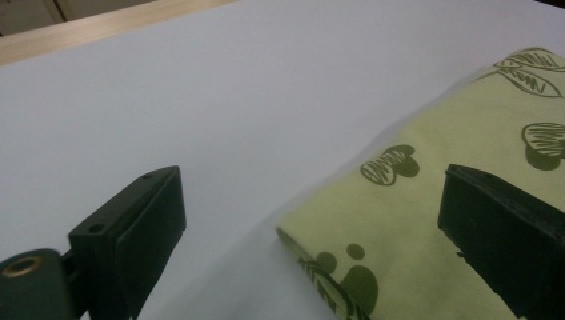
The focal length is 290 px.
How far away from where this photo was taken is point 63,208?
14.0 centimetres

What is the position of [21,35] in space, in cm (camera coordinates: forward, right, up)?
(28.0, -25.4, 12.1)

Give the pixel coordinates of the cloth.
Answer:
(427, 220)

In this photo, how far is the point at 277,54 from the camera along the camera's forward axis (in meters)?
0.245

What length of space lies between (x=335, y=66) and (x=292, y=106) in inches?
2.57

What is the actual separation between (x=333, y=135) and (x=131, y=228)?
141 mm

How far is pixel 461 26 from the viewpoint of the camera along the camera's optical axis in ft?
0.991

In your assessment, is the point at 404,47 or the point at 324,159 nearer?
the point at 324,159

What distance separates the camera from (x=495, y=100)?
18.1 cm

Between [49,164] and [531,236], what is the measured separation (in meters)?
0.204

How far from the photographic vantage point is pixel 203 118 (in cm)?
18.7

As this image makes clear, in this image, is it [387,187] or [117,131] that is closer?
[387,187]

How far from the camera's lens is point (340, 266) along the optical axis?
10.9 centimetres

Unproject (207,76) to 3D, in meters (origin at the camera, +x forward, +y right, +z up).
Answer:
(0.217, -0.057, 0.062)

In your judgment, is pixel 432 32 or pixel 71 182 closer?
pixel 71 182

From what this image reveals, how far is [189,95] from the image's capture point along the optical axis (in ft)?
0.662

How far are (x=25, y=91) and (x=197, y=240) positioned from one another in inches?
6.65

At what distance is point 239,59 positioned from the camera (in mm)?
235
